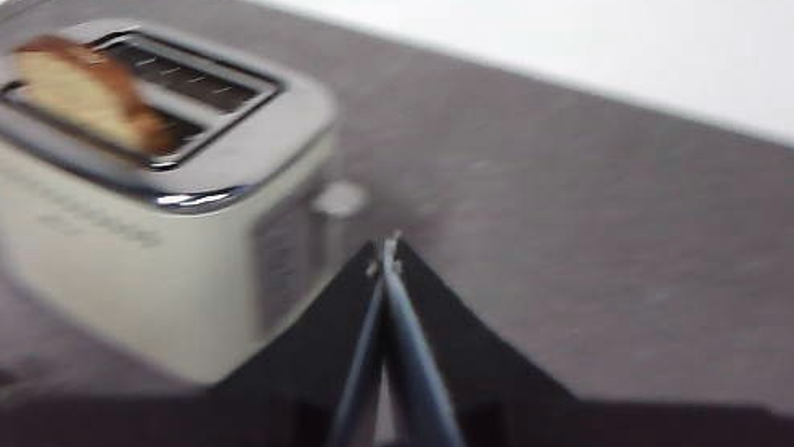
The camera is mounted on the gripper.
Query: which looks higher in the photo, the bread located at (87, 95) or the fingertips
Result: the bread located at (87, 95)
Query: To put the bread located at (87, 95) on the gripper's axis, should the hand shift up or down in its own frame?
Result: down
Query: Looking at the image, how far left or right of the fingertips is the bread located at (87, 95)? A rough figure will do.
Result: left: 18 cm
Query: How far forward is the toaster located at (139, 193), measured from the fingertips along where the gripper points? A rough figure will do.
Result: 26 cm
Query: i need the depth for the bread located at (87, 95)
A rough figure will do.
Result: 44 cm
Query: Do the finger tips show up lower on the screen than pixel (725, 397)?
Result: no
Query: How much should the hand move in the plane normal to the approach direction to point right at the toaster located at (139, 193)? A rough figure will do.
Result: left: 14 cm; down: 12 cm
